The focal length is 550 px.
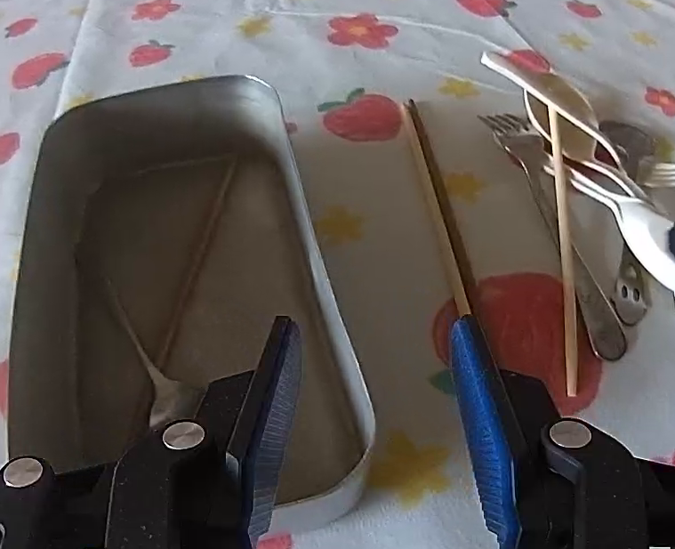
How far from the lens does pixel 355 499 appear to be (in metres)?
0.187

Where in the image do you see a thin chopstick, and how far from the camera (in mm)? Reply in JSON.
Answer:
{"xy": [200, 247], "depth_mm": 264}

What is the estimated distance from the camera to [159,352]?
0.233 meters

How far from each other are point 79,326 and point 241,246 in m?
0.089

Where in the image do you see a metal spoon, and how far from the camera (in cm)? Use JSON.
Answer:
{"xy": [166, 382], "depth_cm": 22.1}

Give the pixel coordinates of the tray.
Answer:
[325,302]

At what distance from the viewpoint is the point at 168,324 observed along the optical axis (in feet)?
0.791

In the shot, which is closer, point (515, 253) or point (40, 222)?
point (40, 222)

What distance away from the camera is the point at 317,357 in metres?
0.233

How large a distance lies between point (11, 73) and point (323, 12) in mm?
266

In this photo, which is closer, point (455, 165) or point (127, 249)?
point (127, 249)

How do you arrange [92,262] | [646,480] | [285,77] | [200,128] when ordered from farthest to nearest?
[285,77], [200,128], [92,262], [646,480]

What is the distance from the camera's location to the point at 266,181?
0.291 m

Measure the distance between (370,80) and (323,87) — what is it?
3.2 centimetres

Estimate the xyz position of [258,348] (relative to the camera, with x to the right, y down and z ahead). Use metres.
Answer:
(-0.034, 0.032, 0.236)

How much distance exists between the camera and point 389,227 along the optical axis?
0.275 meters

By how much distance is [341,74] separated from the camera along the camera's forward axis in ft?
1.154

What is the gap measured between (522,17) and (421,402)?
35.0cm

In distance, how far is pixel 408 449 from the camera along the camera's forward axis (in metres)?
0.208

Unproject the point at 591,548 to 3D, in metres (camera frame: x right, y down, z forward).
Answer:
(0.031, 0.036, 0.057)
